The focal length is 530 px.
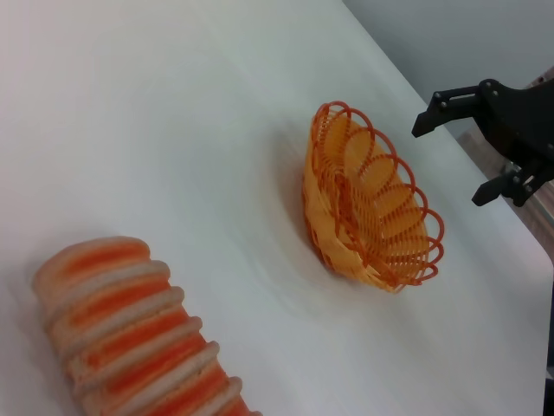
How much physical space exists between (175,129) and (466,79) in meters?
0.582

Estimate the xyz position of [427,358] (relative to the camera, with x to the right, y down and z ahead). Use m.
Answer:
(0.129, 0.123, 0.440)

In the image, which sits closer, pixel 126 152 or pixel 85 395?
pixel 85 395

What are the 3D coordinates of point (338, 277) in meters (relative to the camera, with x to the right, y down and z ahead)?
(0.054, 0.054, 0.421)

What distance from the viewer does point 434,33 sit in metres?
0.805

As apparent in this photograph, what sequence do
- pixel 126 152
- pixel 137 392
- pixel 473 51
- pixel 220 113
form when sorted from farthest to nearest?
pixel 473 51
pixel 220 113
pixel 126 152
pixel 137 392

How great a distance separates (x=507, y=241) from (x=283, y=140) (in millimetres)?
393

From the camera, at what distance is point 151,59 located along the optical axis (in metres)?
0.415

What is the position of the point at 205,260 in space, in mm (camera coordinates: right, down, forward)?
(-43, 32, 341)

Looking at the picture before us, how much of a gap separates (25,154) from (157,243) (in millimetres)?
89

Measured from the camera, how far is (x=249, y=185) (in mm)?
409

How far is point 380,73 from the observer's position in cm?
73.1

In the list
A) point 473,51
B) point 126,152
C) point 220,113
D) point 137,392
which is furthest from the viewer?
point 473,51

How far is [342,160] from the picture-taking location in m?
0.470

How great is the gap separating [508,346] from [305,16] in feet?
1.469

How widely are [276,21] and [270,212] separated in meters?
0.289

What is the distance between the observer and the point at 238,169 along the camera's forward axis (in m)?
0.412

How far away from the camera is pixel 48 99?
0.329m

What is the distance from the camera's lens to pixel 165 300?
262 millimetres

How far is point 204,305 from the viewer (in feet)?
1.057

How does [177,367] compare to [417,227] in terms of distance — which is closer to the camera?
[177,367]

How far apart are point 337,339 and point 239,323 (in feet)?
0.285

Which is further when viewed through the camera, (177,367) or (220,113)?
(220,113)
